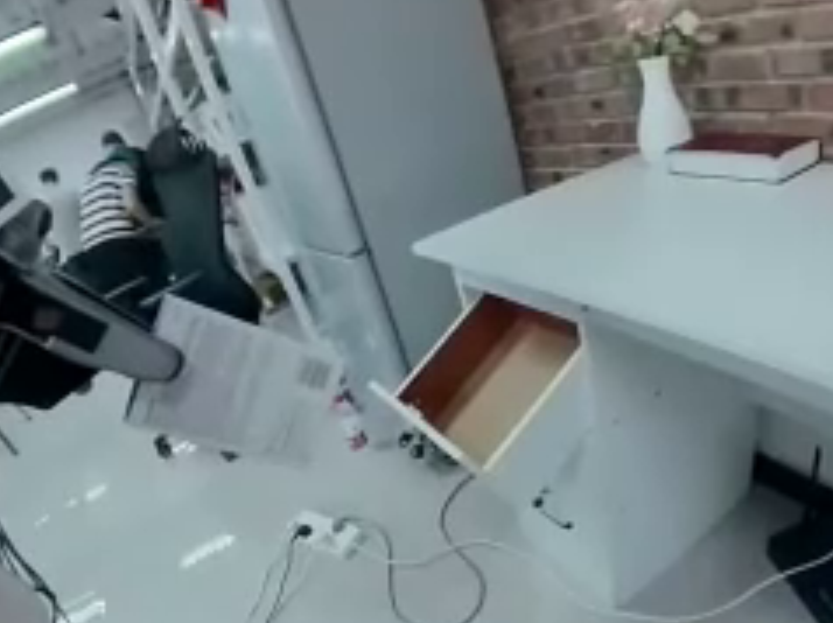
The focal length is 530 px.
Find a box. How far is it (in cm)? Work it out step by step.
Position in the image: (243, 383)
Edge pixels: (214, 446), (255, 327)
Size in pixels = sqrt((255 - 214)^2 + (446 - 327)^2) = 126 px
True size: about 8.5 cm
Depth = focal length * true size / size in pixels = 530 * 8.5 / 126 = 35.8 cm
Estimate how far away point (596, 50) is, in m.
1.113
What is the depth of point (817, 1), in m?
0.653
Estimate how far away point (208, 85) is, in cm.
150.2
